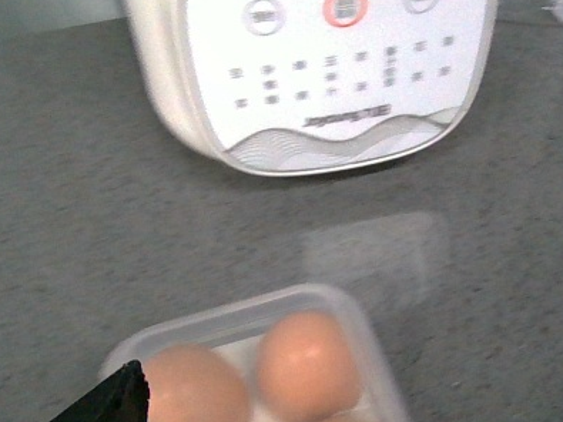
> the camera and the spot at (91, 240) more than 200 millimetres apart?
Yes
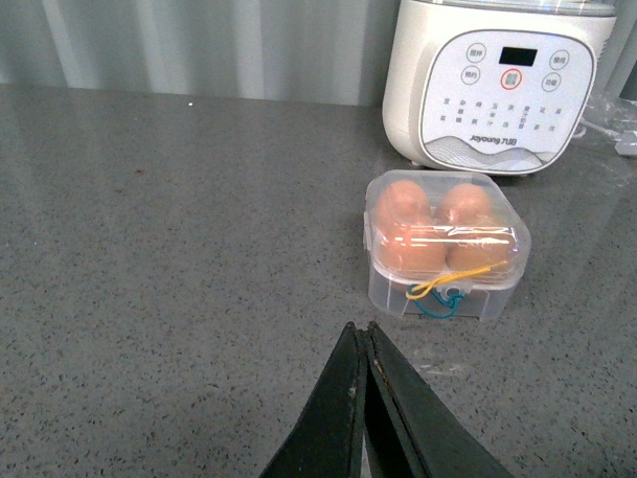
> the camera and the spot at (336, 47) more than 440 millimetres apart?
Yes
